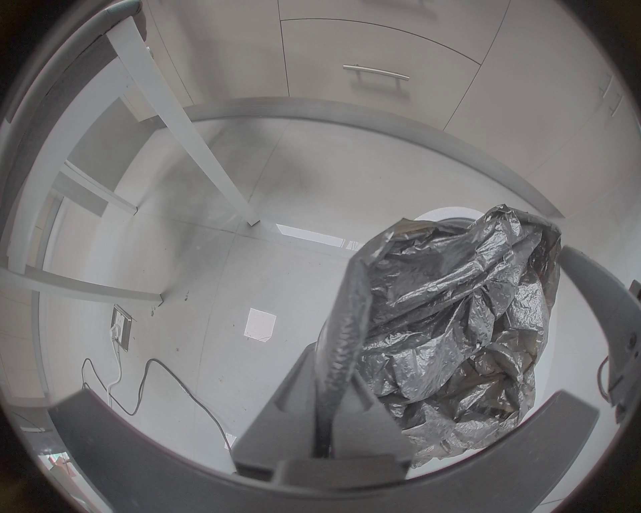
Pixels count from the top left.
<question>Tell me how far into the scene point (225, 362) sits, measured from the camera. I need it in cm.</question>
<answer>That's 31.1 centimeters.</answer>
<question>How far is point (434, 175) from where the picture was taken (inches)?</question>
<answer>Roughly 17.7 inches from the viewpoint.</answer>
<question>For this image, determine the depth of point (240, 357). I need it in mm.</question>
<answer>Its depth is about 317 millimeters.</answer>
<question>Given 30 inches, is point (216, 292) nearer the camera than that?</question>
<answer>yes</answer>
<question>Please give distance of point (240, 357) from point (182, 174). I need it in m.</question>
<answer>My estimate is 0.584 meters.</answer>
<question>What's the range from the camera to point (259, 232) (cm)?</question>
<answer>Approximately 39.2 centimeters.</answer>
